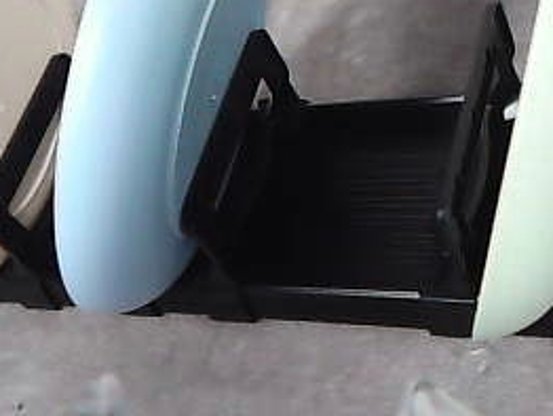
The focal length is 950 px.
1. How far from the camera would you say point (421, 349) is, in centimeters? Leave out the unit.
38.6
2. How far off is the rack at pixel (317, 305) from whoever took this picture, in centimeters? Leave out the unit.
40.5
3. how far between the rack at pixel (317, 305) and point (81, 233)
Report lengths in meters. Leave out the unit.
0.124
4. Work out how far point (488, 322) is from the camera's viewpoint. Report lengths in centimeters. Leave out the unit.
27.8
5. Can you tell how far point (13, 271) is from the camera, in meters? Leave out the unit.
0.484
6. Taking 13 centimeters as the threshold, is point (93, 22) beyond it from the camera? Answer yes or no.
Yes
